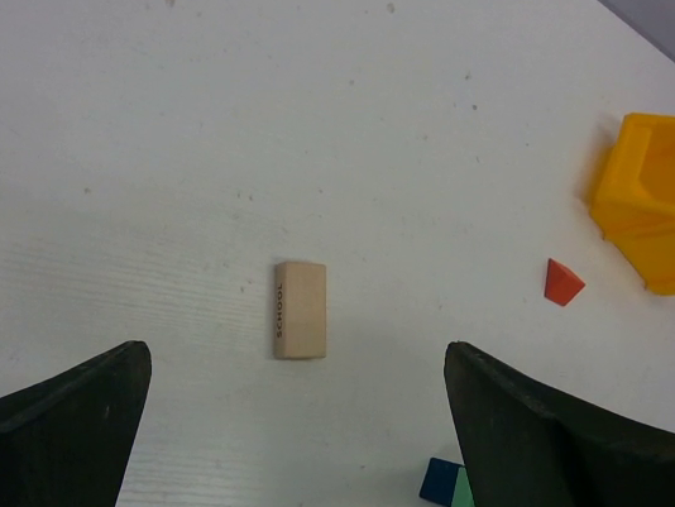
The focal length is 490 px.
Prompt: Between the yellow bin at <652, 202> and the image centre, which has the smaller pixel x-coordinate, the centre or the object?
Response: The centre

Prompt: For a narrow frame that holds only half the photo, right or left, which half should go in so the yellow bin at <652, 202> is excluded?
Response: Left

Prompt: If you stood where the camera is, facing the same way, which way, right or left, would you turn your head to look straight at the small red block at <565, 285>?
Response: Right

